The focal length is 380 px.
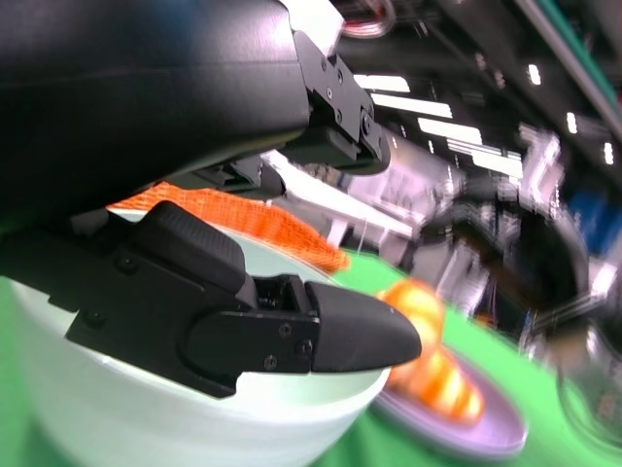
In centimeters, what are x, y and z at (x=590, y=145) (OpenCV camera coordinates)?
(414.1, -134.8, 569.0)

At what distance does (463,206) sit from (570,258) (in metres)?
0.096

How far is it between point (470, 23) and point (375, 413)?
487.4 cm

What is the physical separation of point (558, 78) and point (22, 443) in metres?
5.755

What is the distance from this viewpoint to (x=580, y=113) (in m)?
5.106

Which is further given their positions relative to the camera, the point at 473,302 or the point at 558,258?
the point at 473,302

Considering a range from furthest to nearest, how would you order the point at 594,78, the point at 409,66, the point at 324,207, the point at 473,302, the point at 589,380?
the point at 409,66
the point at 594,78
the point at 473,302
the point at 324,207
the point at 589,380

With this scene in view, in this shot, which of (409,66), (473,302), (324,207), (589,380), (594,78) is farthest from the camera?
(409,66)

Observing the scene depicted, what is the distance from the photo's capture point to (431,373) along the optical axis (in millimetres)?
348

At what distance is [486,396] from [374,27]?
5.352 metres

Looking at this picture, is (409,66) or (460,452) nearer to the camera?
(460,452)

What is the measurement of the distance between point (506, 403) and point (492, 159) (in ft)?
20.224

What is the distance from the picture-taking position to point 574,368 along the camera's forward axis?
0.305 m

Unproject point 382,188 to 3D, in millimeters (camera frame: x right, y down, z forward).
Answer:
(1057, -748, 6186)

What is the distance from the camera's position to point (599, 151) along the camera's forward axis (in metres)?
5.744

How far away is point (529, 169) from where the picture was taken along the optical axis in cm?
247.3

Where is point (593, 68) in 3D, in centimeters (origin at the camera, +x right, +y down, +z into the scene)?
(297.3, -178.5, 404.0)

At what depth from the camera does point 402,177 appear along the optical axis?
20.036 feet

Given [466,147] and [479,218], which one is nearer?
[479,218]

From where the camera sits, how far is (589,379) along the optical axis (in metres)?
0.297

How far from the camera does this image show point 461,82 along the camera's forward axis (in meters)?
5.537

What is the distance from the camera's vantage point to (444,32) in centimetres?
464.6

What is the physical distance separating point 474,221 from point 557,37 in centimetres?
450.1
